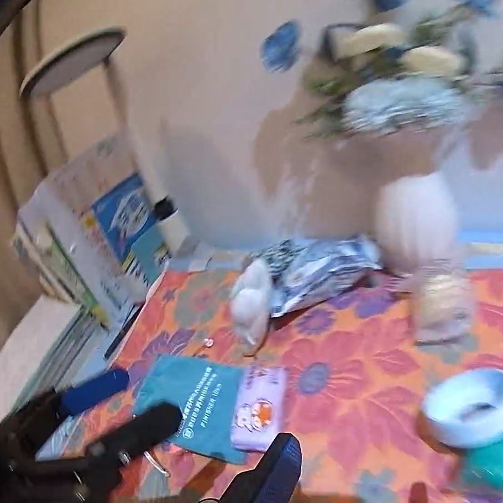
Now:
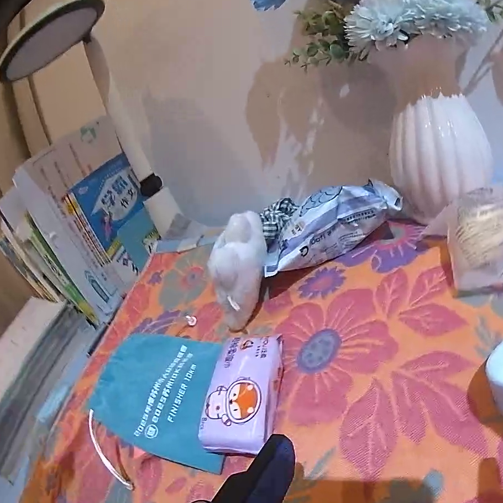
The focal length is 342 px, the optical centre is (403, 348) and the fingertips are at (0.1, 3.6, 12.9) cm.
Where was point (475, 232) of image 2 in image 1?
[432, 298]
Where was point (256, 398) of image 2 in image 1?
[271, 413]
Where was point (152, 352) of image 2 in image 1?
[183, 372]
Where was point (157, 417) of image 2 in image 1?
[192, 422]
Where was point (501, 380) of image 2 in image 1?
[431, 414]
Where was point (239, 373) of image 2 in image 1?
[258, 394]
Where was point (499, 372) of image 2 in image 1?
[433, 407]
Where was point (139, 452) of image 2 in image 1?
[175, 448]
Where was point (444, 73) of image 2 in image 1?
[424, 153]
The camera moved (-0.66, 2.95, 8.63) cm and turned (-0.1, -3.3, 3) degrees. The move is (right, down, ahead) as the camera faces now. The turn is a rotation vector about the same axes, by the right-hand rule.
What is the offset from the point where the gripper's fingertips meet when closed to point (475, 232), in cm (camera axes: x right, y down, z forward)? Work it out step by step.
Match in image 1: (432, 298)
Lens distortion: too large to triangulate
Depth ≈ 20.8 cm
Right of the camera ≈ 4.7 cm
Down from the camera ≈ -7.5 cm
Offset = (right, down, depth) − fingertips = (4.7, -7.5, 20.8) − (0.1, 3.6, 12.9) = (4.6, -11.1, 7.9) cm
If I closed now, would that point be between the fingertips? no
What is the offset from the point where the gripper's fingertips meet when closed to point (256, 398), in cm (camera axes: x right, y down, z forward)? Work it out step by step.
Match in image 1: (271, 413)
Lens distortion: significant, but it mostly cancels in the depth
Without the rotation = (271, 413) rotated by (0.1, 3.3, -3) degrees = (297, 417)
Disparity in x = 297 − 256 = 41 px
Pixels from centre = 297 − 403 = -106 px
Depth = (focal length × move right − pixels from centre × move ahead) / disparity = (342 × (-0.66) − (-106) × 8.63) / 41 = (-225.72 − (-914.78)) / 41 = 689.06 / 41 = 16.8 cm
Right of the camera ≈ -7.8 cm
Down from the camera ≈ 2.7 cm
Offset = (right, down, depth) − fingertips = (-7.8, 2.7, 16.8) − (0.1, 3.6, 12.9) = (-7.9, -0.9, 3.9) cm
If I closed now, would that point be between the fingertips? no
